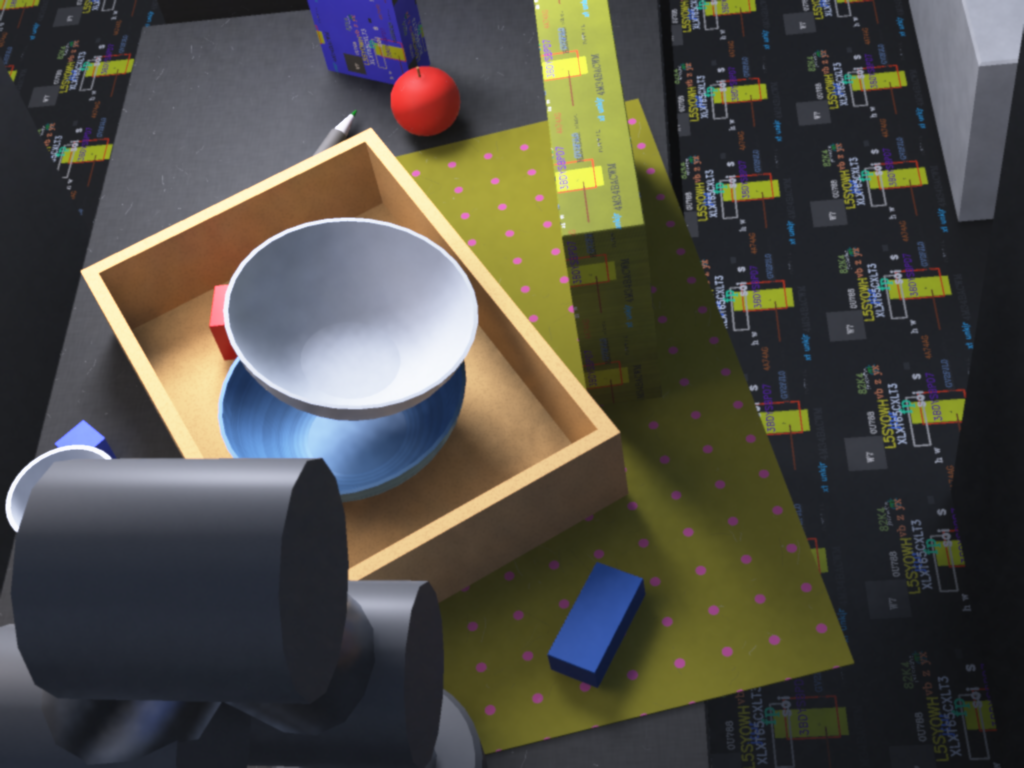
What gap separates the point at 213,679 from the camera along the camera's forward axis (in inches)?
24.40

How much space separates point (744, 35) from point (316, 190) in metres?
1.710

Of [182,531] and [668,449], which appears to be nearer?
[182,531]

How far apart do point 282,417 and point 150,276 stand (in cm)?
17.4

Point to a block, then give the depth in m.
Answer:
(596, 624), 1.018 m

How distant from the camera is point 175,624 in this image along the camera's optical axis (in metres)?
0.608

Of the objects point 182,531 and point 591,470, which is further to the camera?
point 591,470

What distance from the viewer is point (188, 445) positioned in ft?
3.572

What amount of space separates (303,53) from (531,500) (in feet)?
1.996

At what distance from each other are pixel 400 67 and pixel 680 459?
1.610ft

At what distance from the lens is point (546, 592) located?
41.85 inches

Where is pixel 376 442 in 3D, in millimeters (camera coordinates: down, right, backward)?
(44, -101, -1154)

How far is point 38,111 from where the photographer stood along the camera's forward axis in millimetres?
2944

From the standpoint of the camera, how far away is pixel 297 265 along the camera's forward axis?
45.24 inches

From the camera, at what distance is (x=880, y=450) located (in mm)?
2215

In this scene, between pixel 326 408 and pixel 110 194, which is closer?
pixel 326 408

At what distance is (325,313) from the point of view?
1160mm

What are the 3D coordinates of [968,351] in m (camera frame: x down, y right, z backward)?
(-0.048, 0.681, -2.301)
